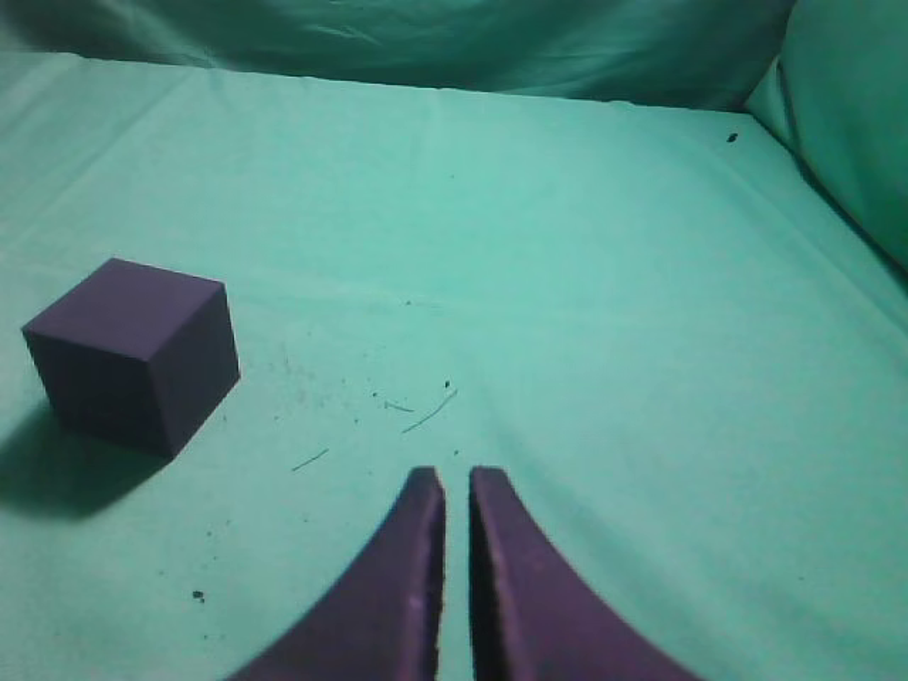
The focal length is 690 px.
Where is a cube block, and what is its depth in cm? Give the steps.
Pixel: (134, 353)
Endpoints: (22, 331), (237, 379)
Size in the image = √((237 − 22)² + (379 − 331)²) = 220 px
Physical size ≈ 8.8 cm
Depth = focal length × physical size / size in the image = 690 × 8.8 / 220 = 27.6 cm
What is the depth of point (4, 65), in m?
0.661
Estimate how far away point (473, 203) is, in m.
0.483
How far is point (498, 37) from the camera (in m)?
0.650
